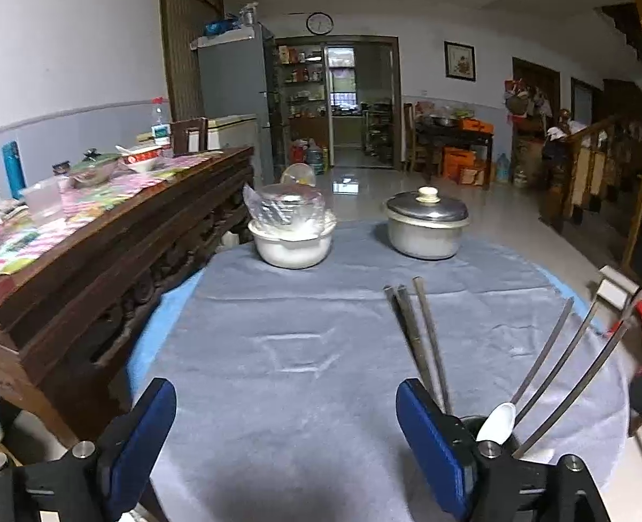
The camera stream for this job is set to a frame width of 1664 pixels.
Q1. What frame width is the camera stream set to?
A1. 1664 pixels

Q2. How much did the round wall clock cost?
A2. Can't tell from the photo

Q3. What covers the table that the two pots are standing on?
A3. A grey cloth or cover

Q4. The point at (x=477, y=423) is how far from the camera?
A4. ~23.3 cm.

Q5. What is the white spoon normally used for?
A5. Scooping or eating food

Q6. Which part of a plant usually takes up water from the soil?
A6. The roots

